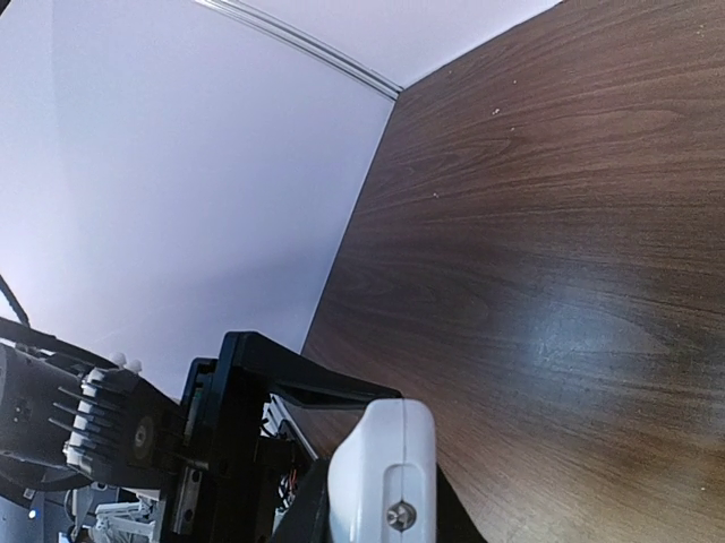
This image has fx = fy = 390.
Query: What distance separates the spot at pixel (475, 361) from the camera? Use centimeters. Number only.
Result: 34.2
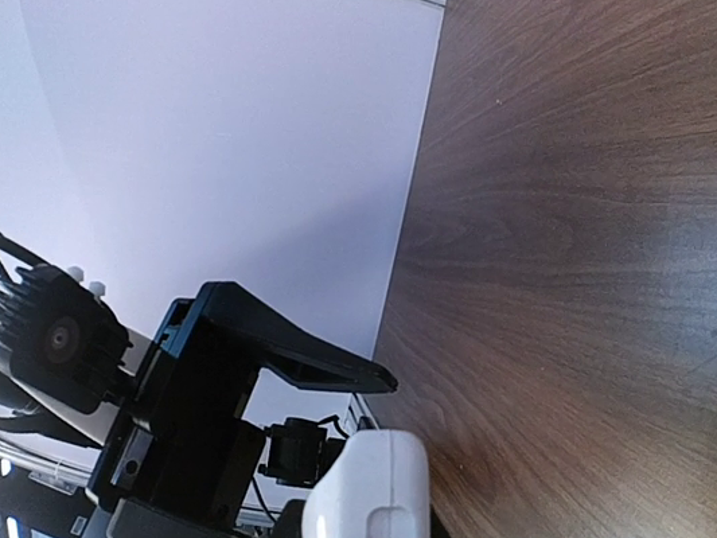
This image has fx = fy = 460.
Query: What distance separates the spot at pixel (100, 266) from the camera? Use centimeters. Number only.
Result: 69.0
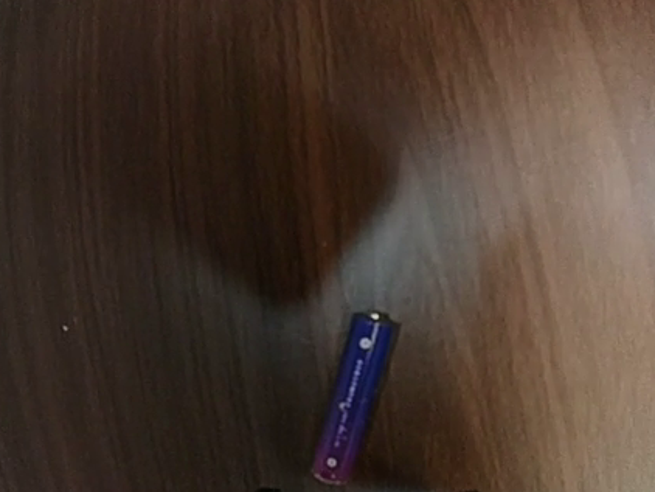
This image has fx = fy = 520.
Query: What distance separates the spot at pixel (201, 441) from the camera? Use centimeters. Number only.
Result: 13.6
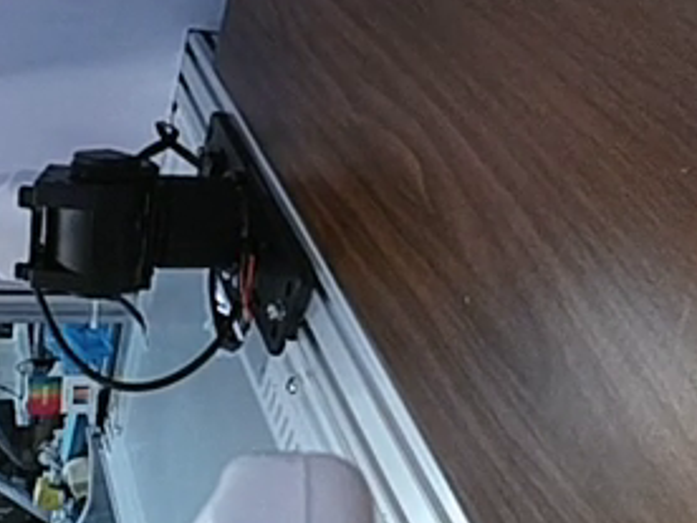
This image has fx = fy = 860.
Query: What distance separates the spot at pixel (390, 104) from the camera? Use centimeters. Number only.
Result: 42.3
